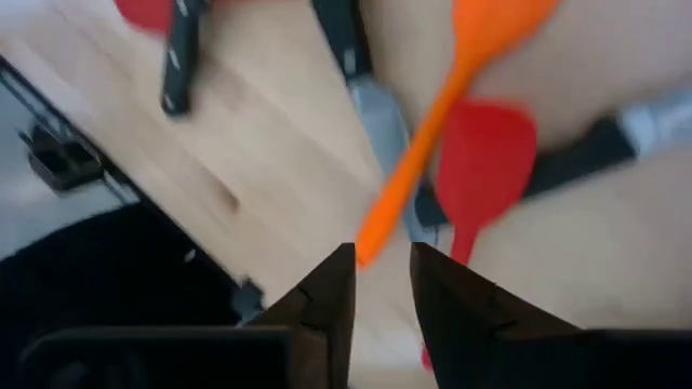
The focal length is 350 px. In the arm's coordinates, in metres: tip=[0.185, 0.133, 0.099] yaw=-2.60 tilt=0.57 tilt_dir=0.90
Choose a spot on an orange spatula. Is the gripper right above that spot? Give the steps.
Orange spatula: at (493, 22)
Spot straight below the gripper: (452, 165)
Offset right in the image ≈ 0.003 m
Offset up in the image ≈ 0.059 m
Image right, in the arm's axes = (cos(yaw), sin(yaw)) = (cos(-2.60), sin(-2.60)) = (-0.857, -0.516)
Image up, in the arm's axes = (-sin(yaw), cos(yaw)) = (0.516, -0.857)
Move = offset right · image right + offset up · image up = 0.003 · (-0.857, -0.516) + 0.059 · (0.516, -0.857) = (0.028, -0.052) m
Target = tip + move = (0.185, 0.133) + (0.028, -0.052) = (0.213, 0.081) m
Length of the move = √(0.028² + (-0.052)²) = 0.059 m
Lined up (within 0.02 m)? 0.059 ≥ 0.02, so no
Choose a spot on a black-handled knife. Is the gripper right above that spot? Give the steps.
Black-handled knife: at (184, 36)
Spot straight below the gripper: (452, 165)
Offset right in the image ≈ -0.175 m
Offset up in the image ≈ 0.045 m
Image right, in the arm's axes = (cos(yaw), sin(yaw)) = (cos(-2.60), sin(-2.60)) = (-0.857, -0.516)
Image up, in the arm's axes = (-sin(yaw), cos(yaw)) = (0.516, -0.857)
Move = offset right · image right + offset up · image up = -0.175 · (-0.857, -0.516) + 0.045 · (0.516, -0.857) = (0.173, 0.052) m
Target = tip + move = (0.185, 0.133) + (0.173, 0.052) = (0.358, 0.185) m
Length of the move = √(0.173² + 0.052²) = 0.181 m
Lined up (within 0.02 m)? 0.181 ≥ 0.02, so no
